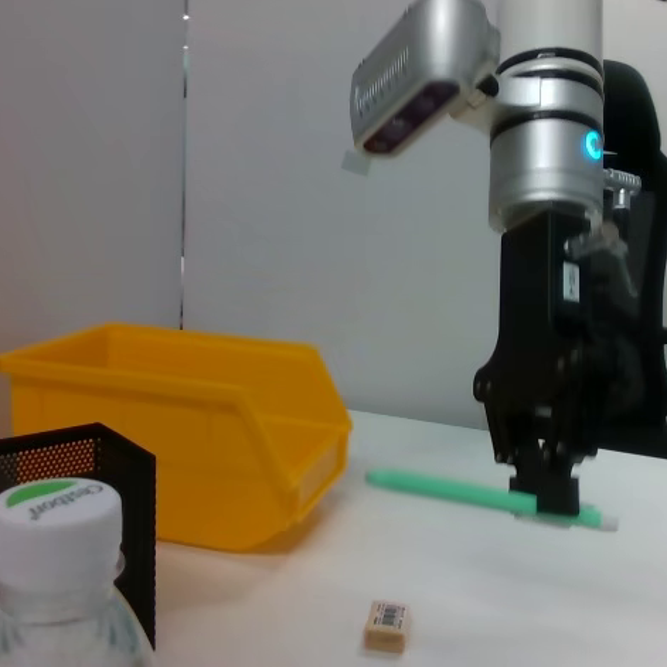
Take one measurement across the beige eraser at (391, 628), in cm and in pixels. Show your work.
Physical span ≈ 2.3 cm
Edges: (366, 624), (408, 631)
Apparent span = sqrt((408 - 366)^2 + (631 - 624)^2) = 43 px
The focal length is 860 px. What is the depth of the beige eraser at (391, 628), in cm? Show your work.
Distance from the camera = focal length * physical span / apparent span = 860 * 2.3 / 43 = 46.0 cm
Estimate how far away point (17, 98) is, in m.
0.66
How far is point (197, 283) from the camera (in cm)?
97.2
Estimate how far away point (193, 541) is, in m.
0.58
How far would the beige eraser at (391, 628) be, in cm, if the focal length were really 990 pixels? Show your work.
Distance from the camera = focal length * physical span / apparent span = 990 * 2.3 / 43 = 53.0 cm
